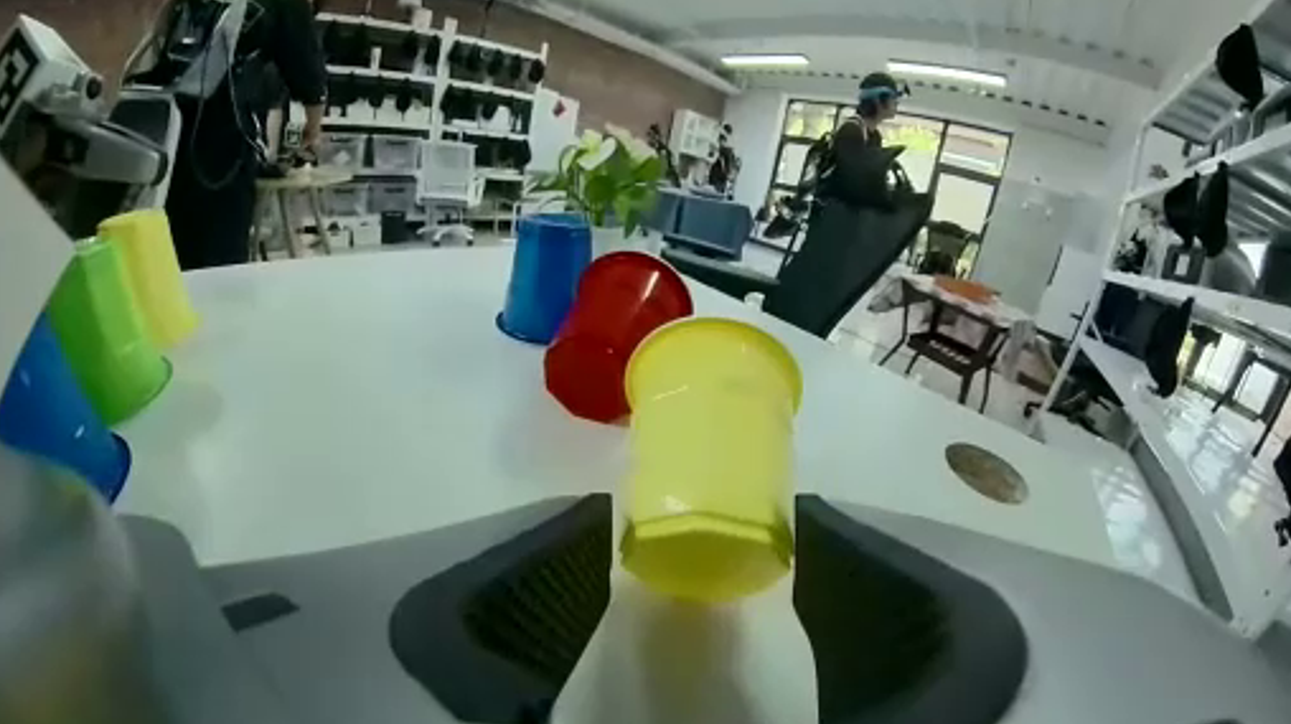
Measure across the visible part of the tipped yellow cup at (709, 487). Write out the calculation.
True size ≈ 9.0 cm
Edge pixels: (706, 600), (716, 318)
Apparent size = √((716 − 706)² + (600 − 318)²) = 282 px
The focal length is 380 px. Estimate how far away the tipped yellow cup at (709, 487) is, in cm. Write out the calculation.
Depth = focal length × true size / apparent size = 380 × 9.0 / 282 = 12.1 cm
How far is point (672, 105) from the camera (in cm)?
526.0
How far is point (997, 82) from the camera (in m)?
2.778
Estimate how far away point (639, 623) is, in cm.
9.8
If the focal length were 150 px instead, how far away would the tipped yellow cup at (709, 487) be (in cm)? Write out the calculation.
Depth = focal length × true size / apparent size = 150 × 9.0 / 282 = 4.8 cm
